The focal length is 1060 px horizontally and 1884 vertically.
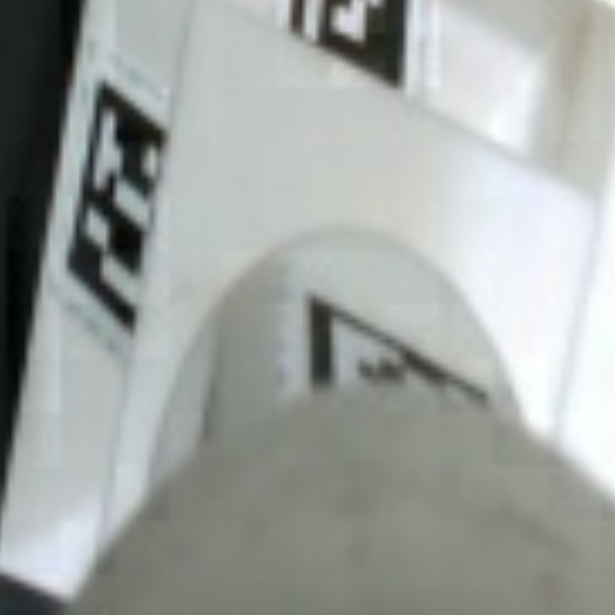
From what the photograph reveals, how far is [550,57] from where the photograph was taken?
194mm

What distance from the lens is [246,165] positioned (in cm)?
13.8

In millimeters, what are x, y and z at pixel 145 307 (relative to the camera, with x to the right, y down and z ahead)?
(-21, 0, 139)

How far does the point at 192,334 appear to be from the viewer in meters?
0.140

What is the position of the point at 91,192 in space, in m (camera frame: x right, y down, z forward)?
(-0.038, -0.011, 0.186)

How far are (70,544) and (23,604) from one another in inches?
0.86

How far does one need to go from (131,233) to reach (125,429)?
1.75 inches

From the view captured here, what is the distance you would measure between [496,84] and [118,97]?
68mm

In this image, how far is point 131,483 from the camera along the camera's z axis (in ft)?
0.467

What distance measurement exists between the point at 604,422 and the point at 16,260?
0.107m

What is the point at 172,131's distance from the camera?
0.449ft

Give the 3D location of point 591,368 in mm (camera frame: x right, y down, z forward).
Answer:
(48, 6, 182)

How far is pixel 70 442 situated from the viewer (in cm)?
19.0

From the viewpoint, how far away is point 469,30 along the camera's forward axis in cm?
19.1

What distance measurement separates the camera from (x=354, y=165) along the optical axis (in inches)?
5.47

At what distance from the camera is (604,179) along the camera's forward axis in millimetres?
179

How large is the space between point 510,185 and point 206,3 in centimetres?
4.3
